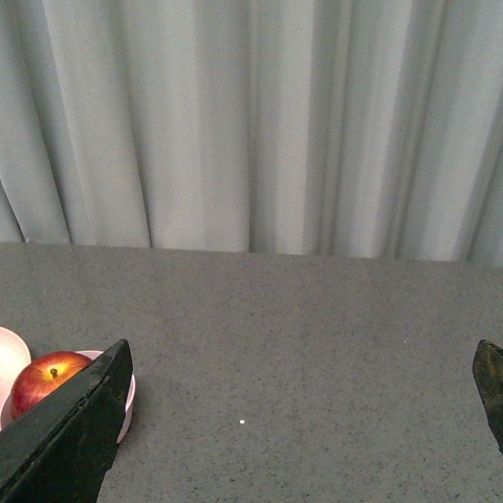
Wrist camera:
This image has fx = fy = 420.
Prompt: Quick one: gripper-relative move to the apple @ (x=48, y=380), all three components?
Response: 0.186 meters to the left, 0.194 meters down and 0.172 meters forward from the fingertips.

